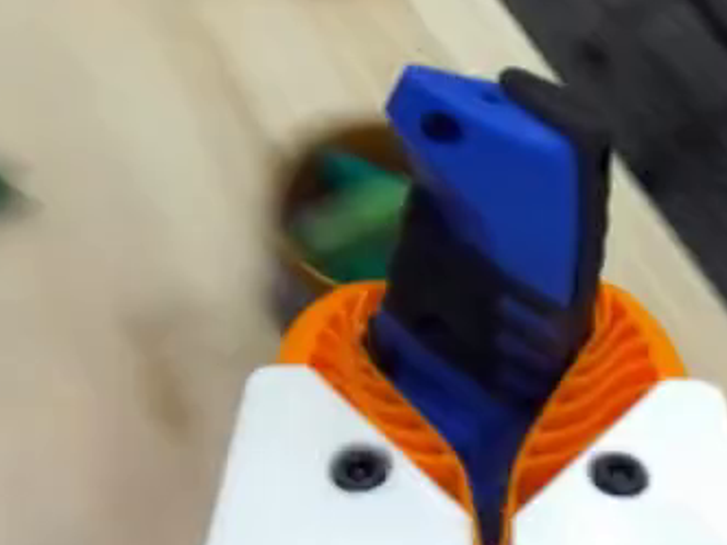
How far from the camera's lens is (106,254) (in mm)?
525

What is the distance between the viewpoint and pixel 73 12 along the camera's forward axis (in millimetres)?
633

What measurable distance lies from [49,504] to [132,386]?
0.246 feet

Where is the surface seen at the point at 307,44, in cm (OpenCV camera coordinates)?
(-4.5, -19.1, 67.6)

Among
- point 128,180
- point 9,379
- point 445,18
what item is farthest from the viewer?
point 445,18

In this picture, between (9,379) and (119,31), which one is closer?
(9,379)

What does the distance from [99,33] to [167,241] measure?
0.195m

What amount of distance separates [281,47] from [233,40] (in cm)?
3.8

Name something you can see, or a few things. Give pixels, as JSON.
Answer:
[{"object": "blue screwdriver", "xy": [489, 279]}]

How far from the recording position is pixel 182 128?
0.595 meters

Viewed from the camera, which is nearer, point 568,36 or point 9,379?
point 9,379

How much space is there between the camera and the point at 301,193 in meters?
0.538

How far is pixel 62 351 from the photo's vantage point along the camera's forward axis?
485mm

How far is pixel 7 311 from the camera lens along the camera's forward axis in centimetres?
49.2

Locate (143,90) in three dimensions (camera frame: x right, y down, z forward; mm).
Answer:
(-158, -133, 607)

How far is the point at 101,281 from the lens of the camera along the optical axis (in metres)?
0.514

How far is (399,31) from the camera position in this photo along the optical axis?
71.3cm

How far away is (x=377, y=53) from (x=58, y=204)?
29.3 centimetres
